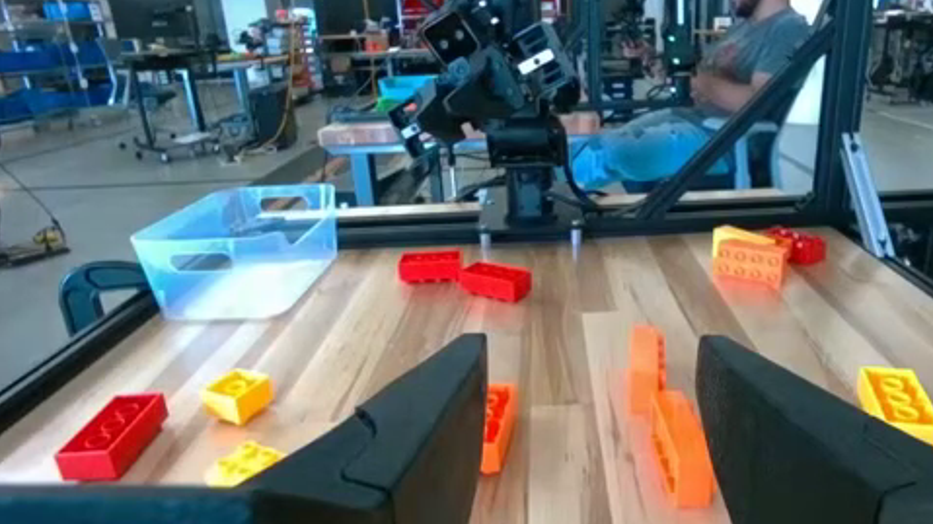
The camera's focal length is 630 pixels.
Would tapping the yellow-orange block at (895, 398) from the left move it closer to the middle of the image?
No.
Explaining to a person looking back at the camera: is the yellow-orange block at (895, 398) on their left or right relative to the orange block at (678, 435)?
Left.
Knock the red block at (98, 456) into the orange block at (678, 435): which way does the orange block at (678, 435) go on camera, left or right?
Right.
After a horizontal flip of this frame, like a selfie preview, where would the red block at (98, 456) appear: left or right?
Right.
